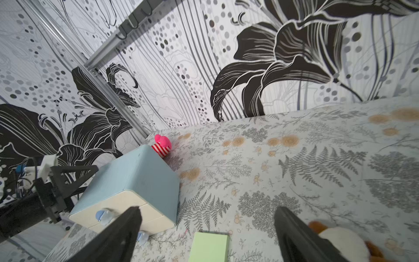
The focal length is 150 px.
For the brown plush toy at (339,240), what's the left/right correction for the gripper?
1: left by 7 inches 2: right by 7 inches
2
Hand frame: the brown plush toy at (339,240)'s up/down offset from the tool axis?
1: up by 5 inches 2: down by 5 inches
2
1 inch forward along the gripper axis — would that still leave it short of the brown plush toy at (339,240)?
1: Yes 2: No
1
